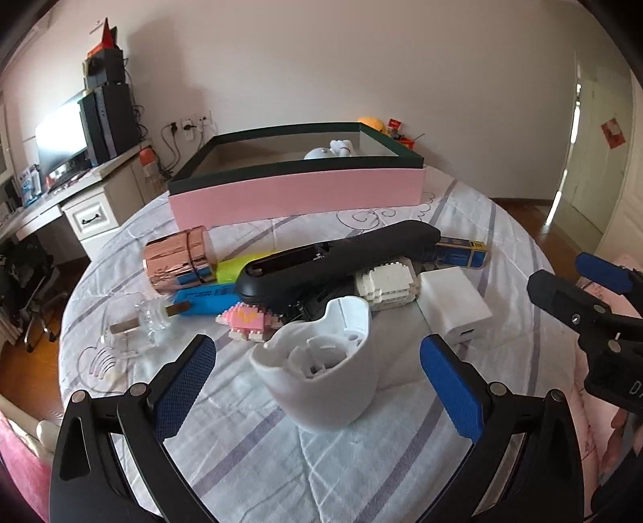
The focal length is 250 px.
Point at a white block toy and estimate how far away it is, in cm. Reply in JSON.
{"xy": [388, 284], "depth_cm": 15.0}
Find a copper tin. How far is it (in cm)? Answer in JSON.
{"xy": [179, 258], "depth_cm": 16.2}
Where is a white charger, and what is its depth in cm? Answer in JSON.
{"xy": [456, 304], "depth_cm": 13.6}
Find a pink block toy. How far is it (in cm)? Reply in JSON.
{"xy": [247, 320], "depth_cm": 13.5}
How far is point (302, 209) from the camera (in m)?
0.256
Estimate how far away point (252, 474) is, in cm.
8.3
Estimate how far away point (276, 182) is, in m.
0.234
